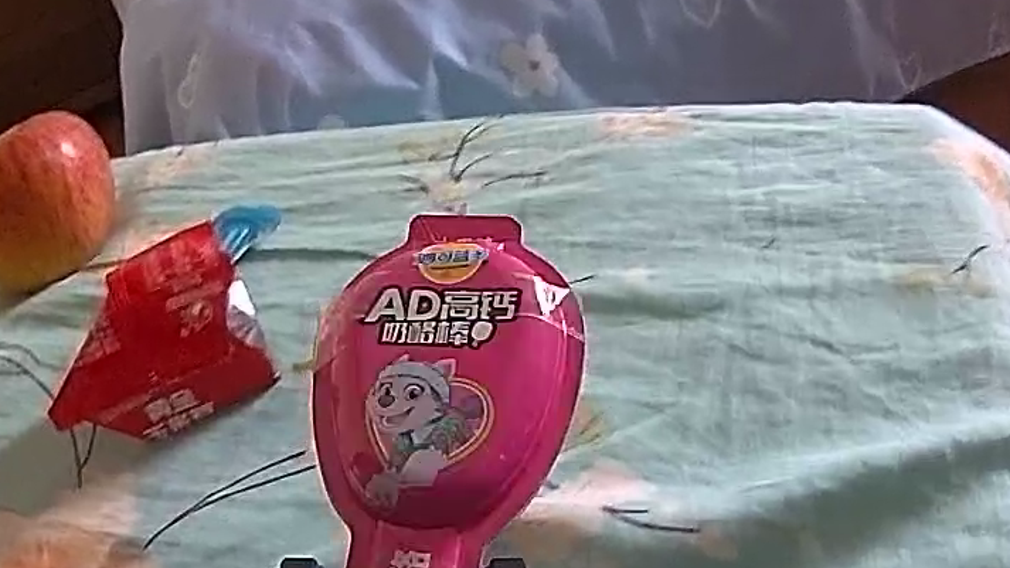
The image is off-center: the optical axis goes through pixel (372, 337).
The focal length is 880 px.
Operator: Write the position of the red snack wrapper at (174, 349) relative to the camera as x, y, z, in centimetres, using the axes x forward, y left, z up.
Robot: [27.0, 6.8, 0.3]
Operator: With the camera at the origin and axes x forward, y left, z up, what are the coordinates of the apple in centimetres?
Robot: [37.0, 16.2, 7.1]
